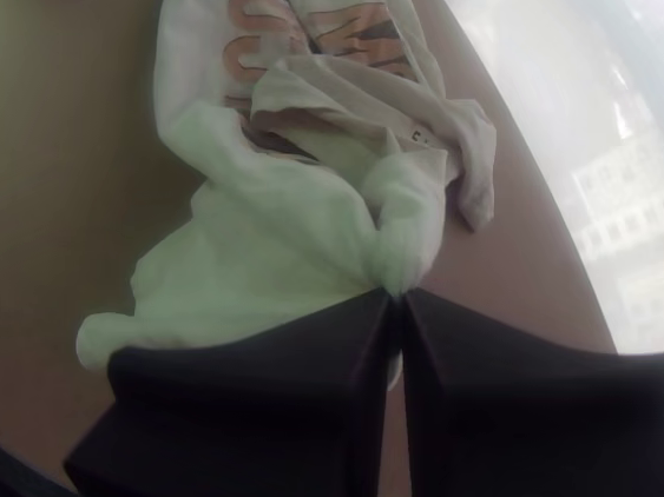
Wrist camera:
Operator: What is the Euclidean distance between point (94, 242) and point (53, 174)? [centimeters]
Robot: approx 6.6 centimeters
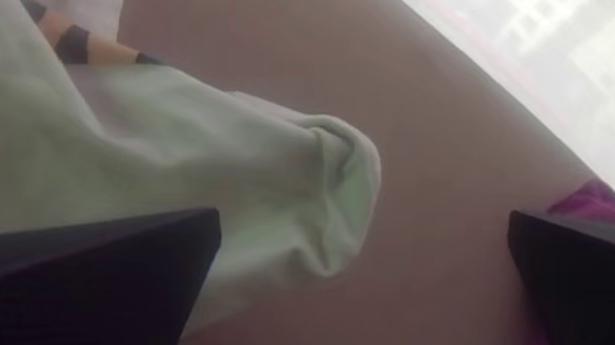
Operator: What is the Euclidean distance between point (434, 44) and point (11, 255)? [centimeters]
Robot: approx 36.7 centimeters
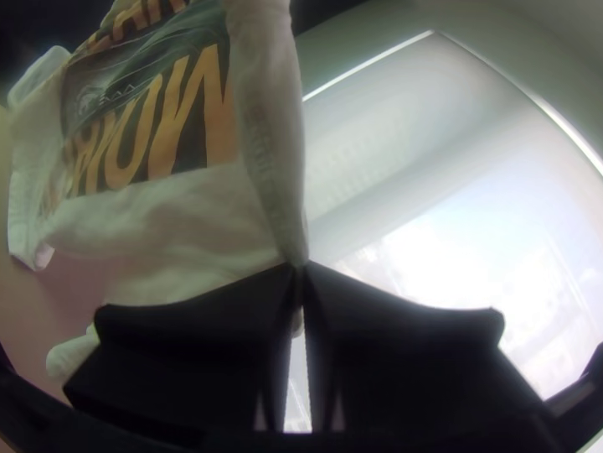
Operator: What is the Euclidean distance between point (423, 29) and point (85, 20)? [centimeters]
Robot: approx 186.2 centimeters
